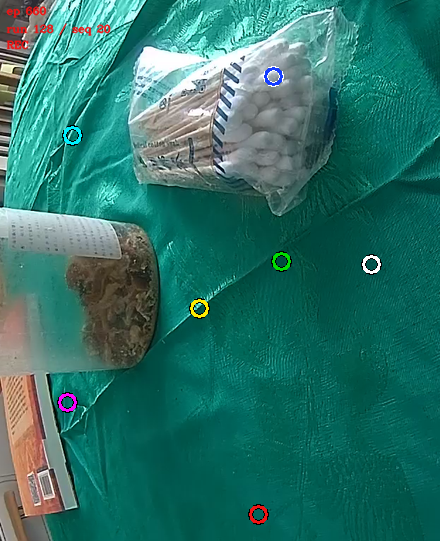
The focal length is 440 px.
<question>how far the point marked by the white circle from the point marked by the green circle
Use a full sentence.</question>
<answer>distance from the point marked by the white circle to the point marked by the green circle is roughly 3.9 centimetres</answer>
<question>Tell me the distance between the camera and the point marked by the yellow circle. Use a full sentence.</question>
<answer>The picture puts the point marked by the yellow circle at a depth of 19.5 centimetres.</answer>
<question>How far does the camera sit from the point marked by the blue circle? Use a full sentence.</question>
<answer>The point marked by the blue circle sits 13.3 centimetres from the camera.</answer>
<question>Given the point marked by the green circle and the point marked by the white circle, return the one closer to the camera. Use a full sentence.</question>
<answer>Looking at the point marked by the green circle and the point marked by the white circle, the camera sits closer to the point marked by the white circle.</answer>
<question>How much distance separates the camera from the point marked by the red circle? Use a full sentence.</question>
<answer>Looking through the camera, the point marked by the red circle is about 16.1 centimetres away.</answer>
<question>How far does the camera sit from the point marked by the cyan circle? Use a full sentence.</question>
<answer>From where the picture was taken, the point marked by the cyan circle is about 35.8 centimetres away.</answer>
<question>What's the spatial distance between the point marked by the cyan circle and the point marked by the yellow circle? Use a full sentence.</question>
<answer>A straight line from the point marked by the cyan circle to the point marked by the yellow circle would be 24.5 centimetres long.</answer>
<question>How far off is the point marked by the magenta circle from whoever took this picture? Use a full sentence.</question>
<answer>The z-distance from the camera to the point marked by the magenta circle is 34.3 centimetres.</answer>
